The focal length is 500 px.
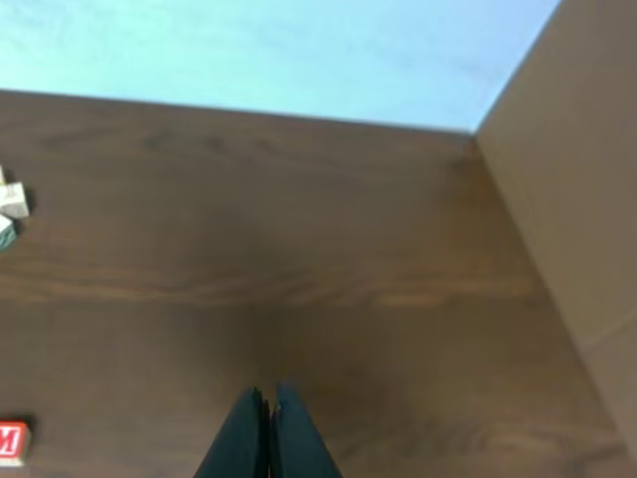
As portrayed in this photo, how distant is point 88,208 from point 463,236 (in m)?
0.518

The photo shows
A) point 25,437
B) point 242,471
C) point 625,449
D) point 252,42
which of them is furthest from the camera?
point 252,42

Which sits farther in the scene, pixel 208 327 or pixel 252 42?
pixel 252 42

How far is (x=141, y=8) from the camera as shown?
0.614 m

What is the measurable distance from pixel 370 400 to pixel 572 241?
1.156 feet

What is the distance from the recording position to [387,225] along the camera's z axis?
0.722 metres

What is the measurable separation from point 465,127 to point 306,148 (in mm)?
304

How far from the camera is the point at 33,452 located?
0.428 meters

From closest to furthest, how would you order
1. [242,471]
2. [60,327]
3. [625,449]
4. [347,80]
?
[242,471], [60,327], [625,449], [347,80]

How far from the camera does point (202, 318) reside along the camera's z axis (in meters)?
0.557

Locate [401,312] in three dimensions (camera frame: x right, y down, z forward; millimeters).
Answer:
(101, 91, 638)

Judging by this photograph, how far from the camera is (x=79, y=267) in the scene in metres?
0.548

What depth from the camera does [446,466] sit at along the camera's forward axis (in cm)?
53.5

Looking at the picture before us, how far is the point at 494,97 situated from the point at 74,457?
0.786m

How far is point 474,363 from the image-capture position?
62.2 cm

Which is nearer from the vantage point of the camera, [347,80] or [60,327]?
[60,327]

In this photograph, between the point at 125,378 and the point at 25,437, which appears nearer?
the point at 25,437

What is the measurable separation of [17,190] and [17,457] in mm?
303

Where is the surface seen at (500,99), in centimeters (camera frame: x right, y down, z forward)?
(28.9, -22.4, 84.4)

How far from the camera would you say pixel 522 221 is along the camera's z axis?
78.6cm

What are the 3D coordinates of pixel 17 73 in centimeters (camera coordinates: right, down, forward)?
(-41.6, -23.1, 64.8)

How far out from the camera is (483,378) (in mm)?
612

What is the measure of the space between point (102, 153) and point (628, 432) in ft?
2.401
